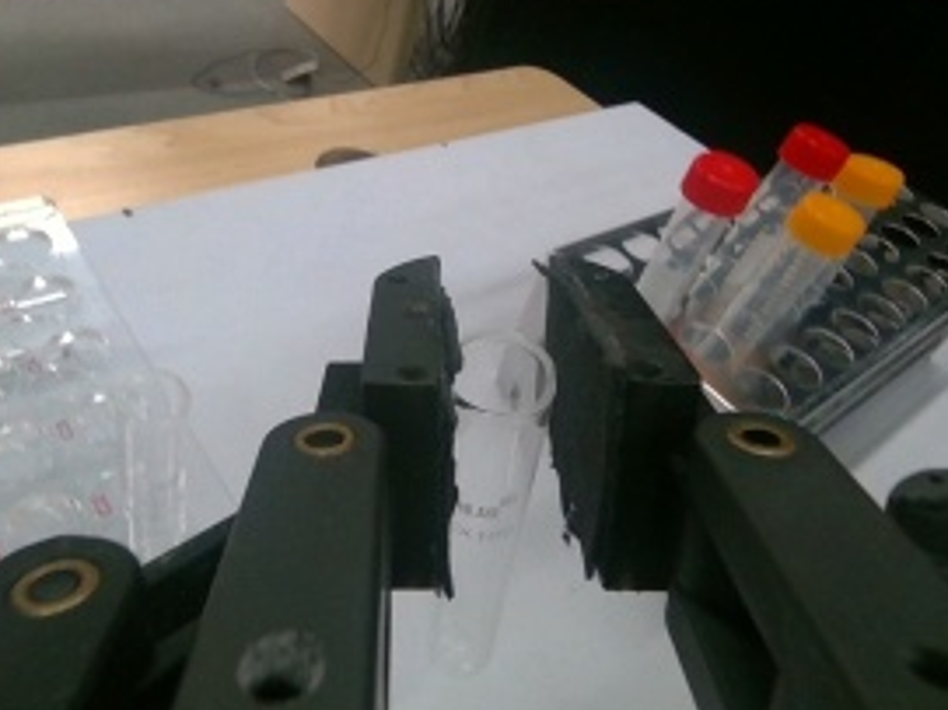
the red cap at pixel (722, 180) - width (m) ... 0.020
